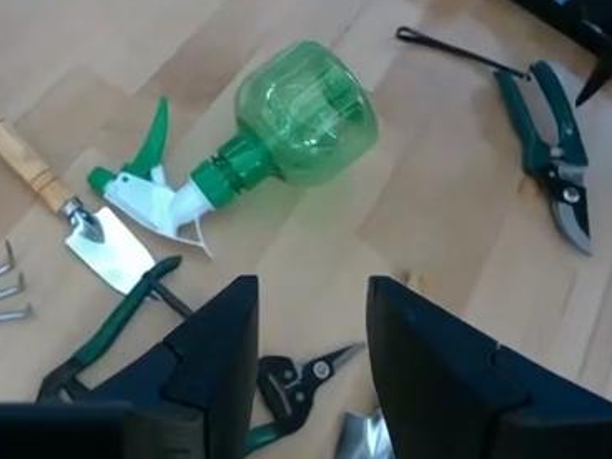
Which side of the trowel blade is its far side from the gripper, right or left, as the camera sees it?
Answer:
right
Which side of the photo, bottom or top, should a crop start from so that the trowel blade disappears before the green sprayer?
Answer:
bottom
